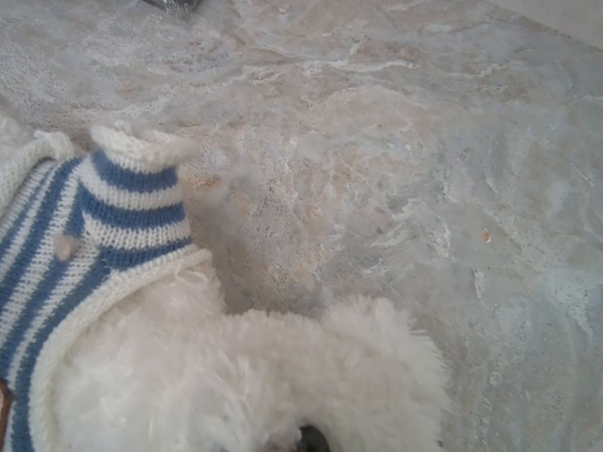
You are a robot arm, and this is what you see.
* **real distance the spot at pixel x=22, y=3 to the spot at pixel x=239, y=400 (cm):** 41.3
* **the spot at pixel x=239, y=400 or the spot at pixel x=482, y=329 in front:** spot at pixel x=239, y=400
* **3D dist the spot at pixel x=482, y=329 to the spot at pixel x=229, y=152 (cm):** 22.4
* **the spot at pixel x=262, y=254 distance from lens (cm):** 24.6
